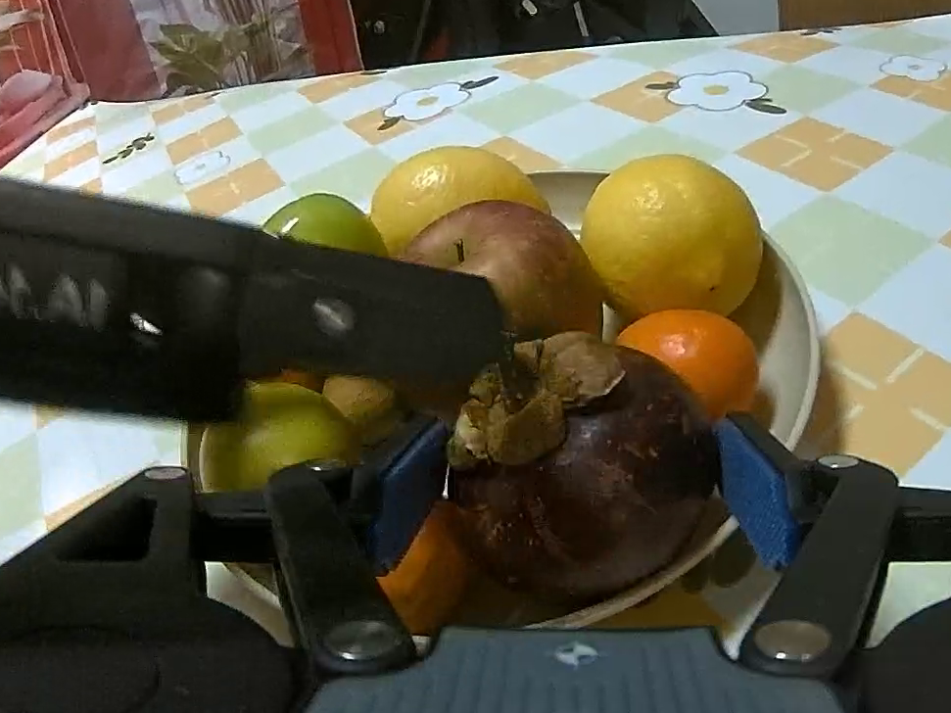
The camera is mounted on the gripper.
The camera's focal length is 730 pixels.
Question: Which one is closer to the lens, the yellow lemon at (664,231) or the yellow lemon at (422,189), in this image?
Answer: yellow lemon at (664,231)

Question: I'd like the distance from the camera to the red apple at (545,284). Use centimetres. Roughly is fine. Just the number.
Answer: 18

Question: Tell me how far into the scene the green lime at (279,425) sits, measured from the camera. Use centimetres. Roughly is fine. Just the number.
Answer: 17

